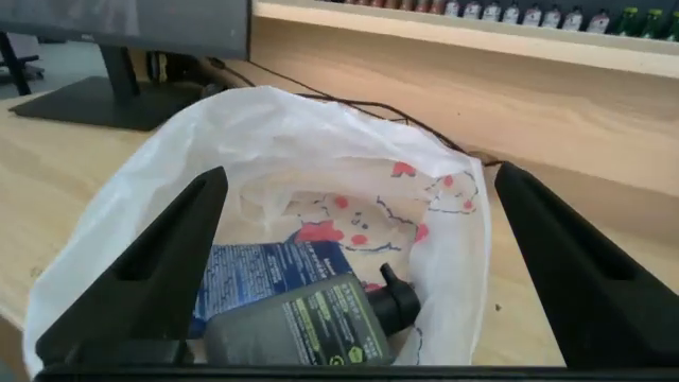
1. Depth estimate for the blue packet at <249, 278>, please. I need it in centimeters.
25.2
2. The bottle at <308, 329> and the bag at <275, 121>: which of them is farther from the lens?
bag
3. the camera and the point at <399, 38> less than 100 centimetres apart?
Yes
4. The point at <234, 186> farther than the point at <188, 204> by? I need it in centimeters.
25.3
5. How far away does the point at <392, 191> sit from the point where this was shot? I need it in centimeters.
38.1
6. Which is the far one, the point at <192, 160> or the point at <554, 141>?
point at <554, 141>
